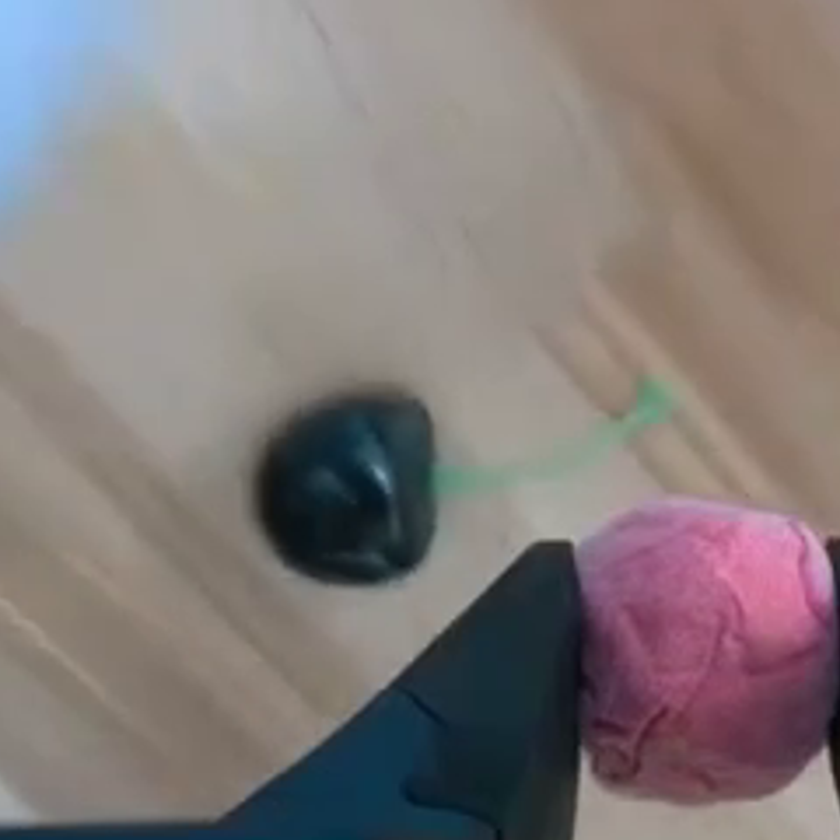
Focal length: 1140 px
To place the dark cherry at the pink ball, the robot would have to move it horizontally to the right in the image.
toward the dark cherry, the camera-relative depth direction for the pink ball: farther
